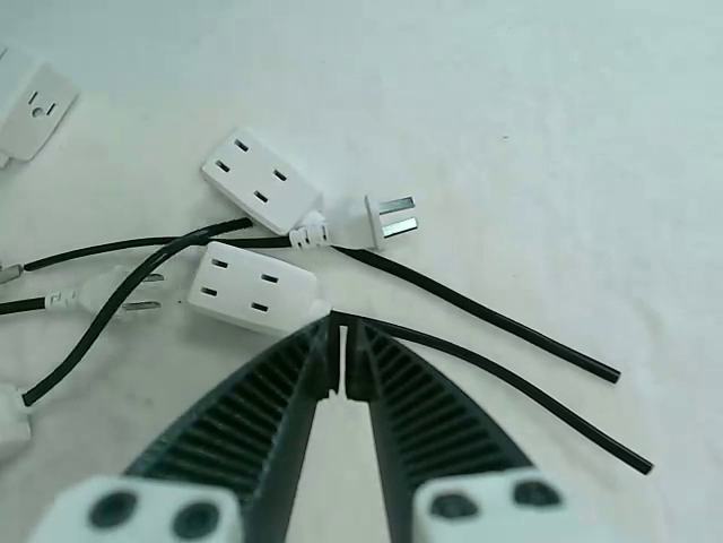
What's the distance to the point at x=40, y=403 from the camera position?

About 21.8 cm

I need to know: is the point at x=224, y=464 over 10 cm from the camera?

No

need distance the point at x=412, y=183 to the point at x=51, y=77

About 18.6 cm

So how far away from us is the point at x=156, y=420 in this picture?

About 21.2 cm

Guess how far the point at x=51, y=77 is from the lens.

About 25.0 cm

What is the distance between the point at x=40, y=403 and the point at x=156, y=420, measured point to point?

About 5.3 cm

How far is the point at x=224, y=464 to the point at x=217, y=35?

About 24.8 cm

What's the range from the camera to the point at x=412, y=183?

About 23.2 cm

